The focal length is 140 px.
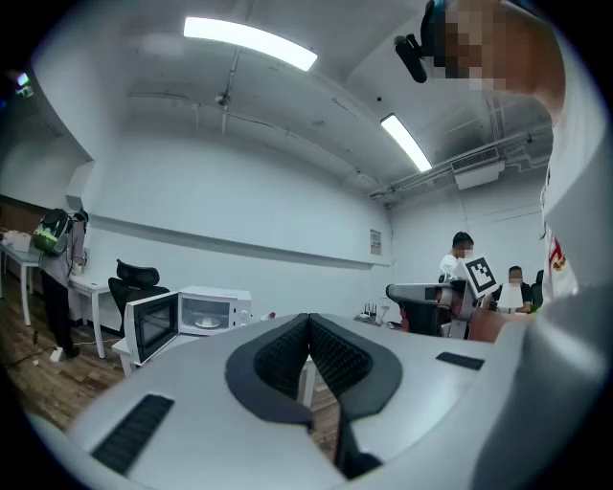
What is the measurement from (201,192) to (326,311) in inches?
100.84

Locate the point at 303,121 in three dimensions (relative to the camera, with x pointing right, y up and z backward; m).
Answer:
(-0.054, 1.822, -1.750)

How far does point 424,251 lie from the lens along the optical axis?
99.84 inches

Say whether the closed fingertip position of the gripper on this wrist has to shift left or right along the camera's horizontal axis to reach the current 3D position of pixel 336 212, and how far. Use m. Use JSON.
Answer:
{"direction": "right", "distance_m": 0.527}

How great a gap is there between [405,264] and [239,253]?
3312 millimetres

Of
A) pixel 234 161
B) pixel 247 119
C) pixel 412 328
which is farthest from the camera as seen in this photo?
pixel 234 161

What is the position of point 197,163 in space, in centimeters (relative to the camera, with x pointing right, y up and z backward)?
(-144.2, 107.6, -149.5)

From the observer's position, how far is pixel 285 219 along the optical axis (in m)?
2.030

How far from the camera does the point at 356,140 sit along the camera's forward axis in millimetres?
1993

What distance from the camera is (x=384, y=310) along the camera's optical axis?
2931 mm

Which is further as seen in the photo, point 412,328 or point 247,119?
point 247,119

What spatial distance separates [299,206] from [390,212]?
266.0cm

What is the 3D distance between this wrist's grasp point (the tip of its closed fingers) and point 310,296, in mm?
2252

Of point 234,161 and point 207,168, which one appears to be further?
point 234,161

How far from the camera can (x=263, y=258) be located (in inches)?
76.83

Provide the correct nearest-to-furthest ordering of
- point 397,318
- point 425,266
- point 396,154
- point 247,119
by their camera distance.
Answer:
point 247,119, point 396,154, point 425,266, point 397,318

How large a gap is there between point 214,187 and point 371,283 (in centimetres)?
327.7

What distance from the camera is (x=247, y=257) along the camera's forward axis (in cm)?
184.3

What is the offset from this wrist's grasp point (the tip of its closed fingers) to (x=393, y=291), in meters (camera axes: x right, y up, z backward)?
(0.139, -0.027, -0.108)

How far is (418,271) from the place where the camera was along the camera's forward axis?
2.589 meters

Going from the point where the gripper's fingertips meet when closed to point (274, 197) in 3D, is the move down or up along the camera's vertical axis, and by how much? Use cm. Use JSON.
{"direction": "up", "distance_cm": 72.3}

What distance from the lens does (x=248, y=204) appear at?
1.796 metres

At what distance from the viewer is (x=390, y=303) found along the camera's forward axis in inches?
117.28

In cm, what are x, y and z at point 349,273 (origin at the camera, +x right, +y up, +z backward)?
(80.7, -55.7, -266.7)

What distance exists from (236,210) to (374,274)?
9.467 ft

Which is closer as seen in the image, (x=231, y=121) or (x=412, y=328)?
(x=412, y=328)

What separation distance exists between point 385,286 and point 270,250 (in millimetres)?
2718
